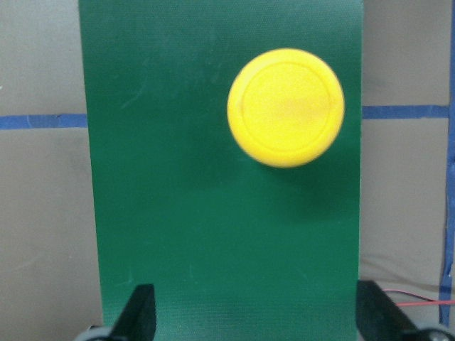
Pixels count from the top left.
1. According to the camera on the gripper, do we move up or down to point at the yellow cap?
Up.
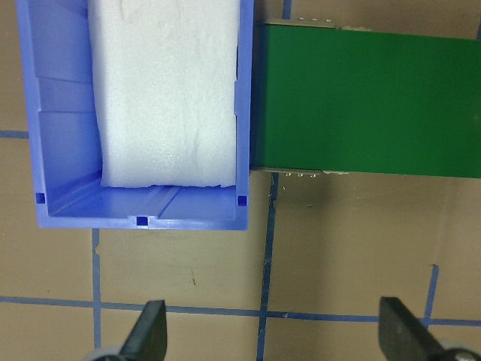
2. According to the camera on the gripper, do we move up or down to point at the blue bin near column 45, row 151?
Up.
